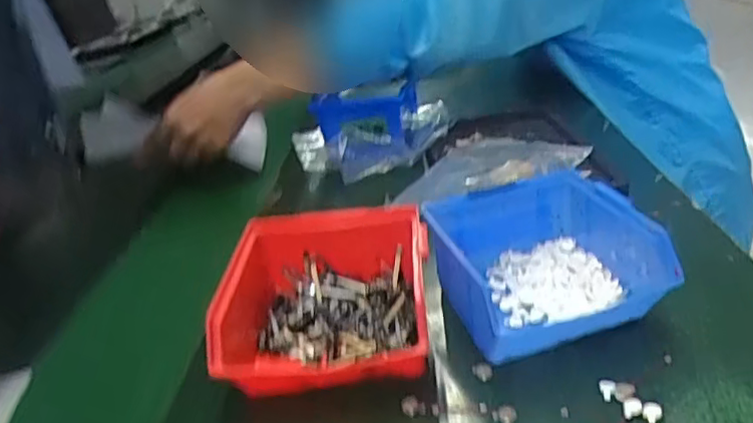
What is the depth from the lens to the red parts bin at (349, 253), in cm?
39.6
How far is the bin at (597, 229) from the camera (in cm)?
41.3
